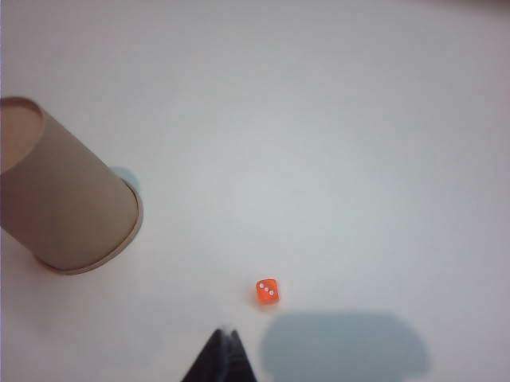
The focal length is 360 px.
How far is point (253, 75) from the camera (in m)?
0.313
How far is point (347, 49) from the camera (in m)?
0.317
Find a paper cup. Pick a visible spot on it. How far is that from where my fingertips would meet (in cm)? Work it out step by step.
Where the fingertips would meet: pixel (225, 330), depth ~ 9.6 cm
Paper cup: pixel (64, 200), depth ~ 19.1 cm
Ahead = object depth - fingertip depth = 19.1 - 9.6 = 9.5 cm
Right of the fingertips ~ -9.4 cm
Down from the fingertips ~ -3.2 cm
Total distance = sqrt(ahead**2 + right**2 + down**2) = sqrt(9.5**2 + (-9.4)**2 + (-3.2)**2) = 13.7 cm
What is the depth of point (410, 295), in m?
0.210
